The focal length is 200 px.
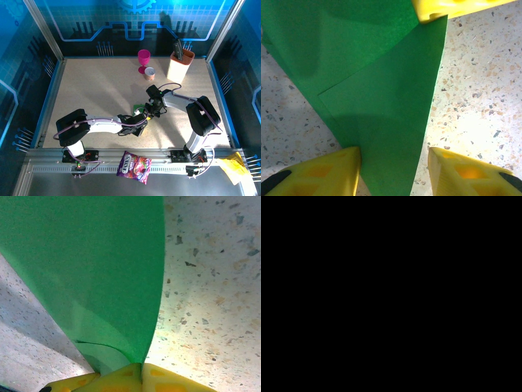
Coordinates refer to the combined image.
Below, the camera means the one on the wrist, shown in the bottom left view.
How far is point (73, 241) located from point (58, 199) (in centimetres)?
1.7

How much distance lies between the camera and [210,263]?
7.1cm

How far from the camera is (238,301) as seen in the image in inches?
2.93

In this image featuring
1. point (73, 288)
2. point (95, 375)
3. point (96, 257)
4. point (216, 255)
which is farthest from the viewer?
point (95, 375)

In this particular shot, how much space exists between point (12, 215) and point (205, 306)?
0.322ft

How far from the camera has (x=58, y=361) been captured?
190mm

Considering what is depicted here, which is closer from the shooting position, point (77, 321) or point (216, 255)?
point (216, 255)

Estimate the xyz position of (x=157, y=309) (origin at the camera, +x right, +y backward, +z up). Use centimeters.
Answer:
(1.3, -9.3, -0.7)

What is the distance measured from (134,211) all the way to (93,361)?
119mm

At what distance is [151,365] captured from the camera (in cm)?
8.5

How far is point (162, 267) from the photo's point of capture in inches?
3.12

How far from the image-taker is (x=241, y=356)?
0.295 ft

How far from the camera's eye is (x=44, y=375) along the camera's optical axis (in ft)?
0.779

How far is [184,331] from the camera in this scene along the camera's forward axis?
9.6cm

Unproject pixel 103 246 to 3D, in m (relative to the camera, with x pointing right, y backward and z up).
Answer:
(-0.011, -0.084, 0.020)

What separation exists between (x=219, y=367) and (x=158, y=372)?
4.2cm

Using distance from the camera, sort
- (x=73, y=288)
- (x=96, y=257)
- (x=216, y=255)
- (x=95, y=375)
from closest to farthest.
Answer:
(x=216, y=255), (x=96, y=257), (x=73, y=288), (x=95, y=375)

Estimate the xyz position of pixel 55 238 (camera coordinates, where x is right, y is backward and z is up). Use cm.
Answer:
(-3.4, -9.3, 2.5)

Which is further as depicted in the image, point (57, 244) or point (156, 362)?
point (156, 362)

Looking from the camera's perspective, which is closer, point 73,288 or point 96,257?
point 96,257

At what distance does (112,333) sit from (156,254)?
2.38 inches

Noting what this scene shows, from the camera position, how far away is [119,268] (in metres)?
0.087

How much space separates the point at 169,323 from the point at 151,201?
0.056m
